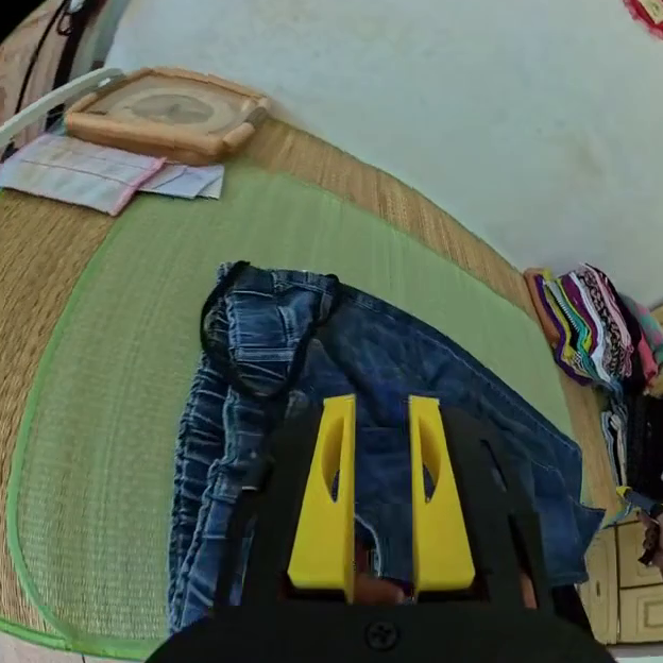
From the camera's point of view, is point <634, 274> more than 230 cm away? Yes or no? Answer: no
Depth to point <588, 257>, please. Report lengths in centimeters. No need to be exact. Answer: 117
am i right that point <119, 338> is further from camera than point <599, 602>
Yes or no? Answer: no
Of point <219, 202> and point <619, 611>, which lies nearer to the camera? Answer: point <219, 202>
What is the true 3D distance from point <634, 274> to point <219, 202> in centimeters? No need to be exact. Answer: 203
Estimate the distance from the camera to point <366, 182>. Report lengths in centimeters. No need to be exact. Answer: 91
Roughly how far is point <366, 182> from point <588, 257> in the actual scene in centimeters? No need to be exact. Answer: 120
